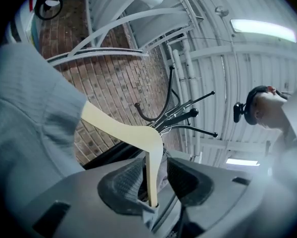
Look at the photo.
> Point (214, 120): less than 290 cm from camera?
Yes.
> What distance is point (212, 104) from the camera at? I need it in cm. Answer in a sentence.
Point (212, 104) has a depth from the camera of 132 cm.
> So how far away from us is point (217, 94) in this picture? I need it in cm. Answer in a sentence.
In this image, the depth of point (217, 94) is roughly 116 cm.
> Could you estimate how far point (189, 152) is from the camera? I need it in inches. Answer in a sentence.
From where the picture was taken, point (189, 152) is about 73 in away.
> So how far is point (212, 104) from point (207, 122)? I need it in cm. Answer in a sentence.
As the crow flies, point (212, 104) to point (207, 122) is 45 cm.
